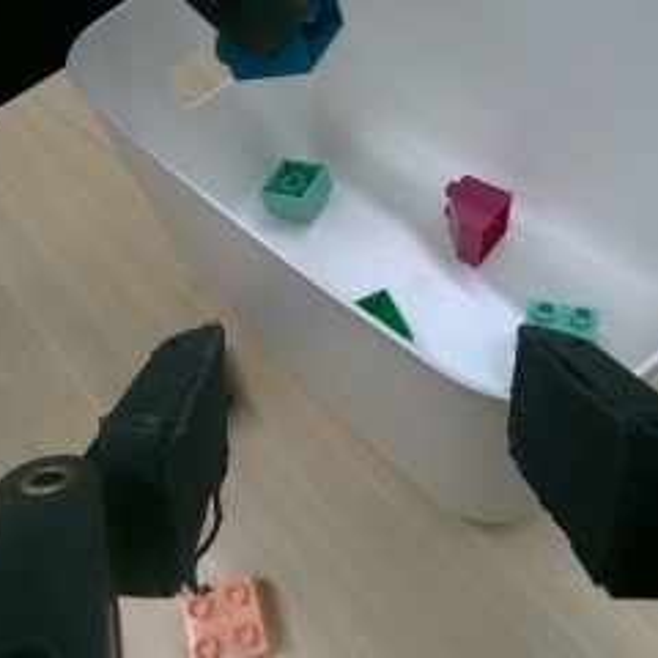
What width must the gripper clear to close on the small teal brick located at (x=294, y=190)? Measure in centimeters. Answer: 3.9 centimeters, roughly.
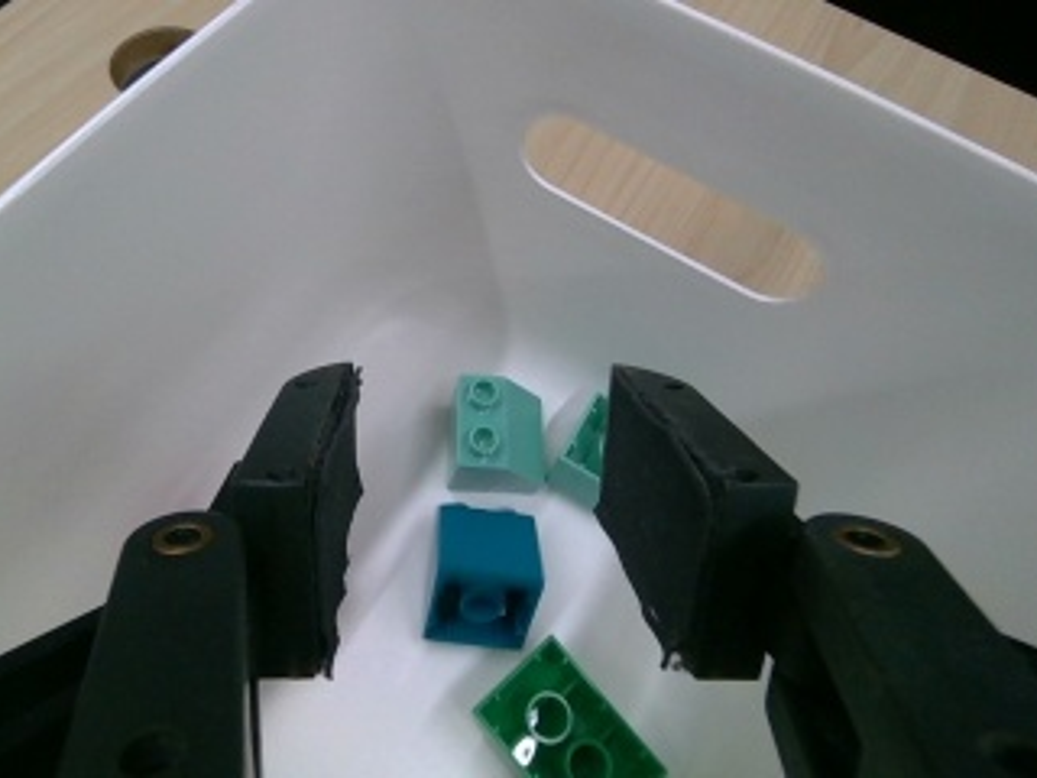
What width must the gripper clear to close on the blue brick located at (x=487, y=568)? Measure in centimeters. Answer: 3.2 centimeters, roughly.
